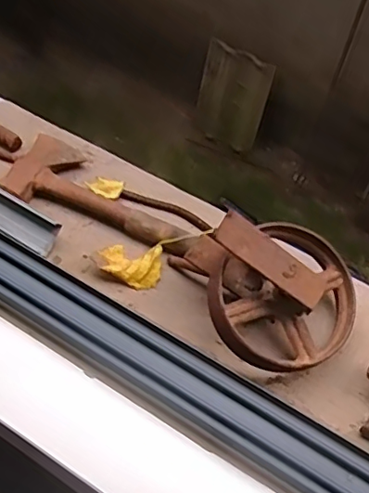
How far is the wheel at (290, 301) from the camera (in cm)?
65.5
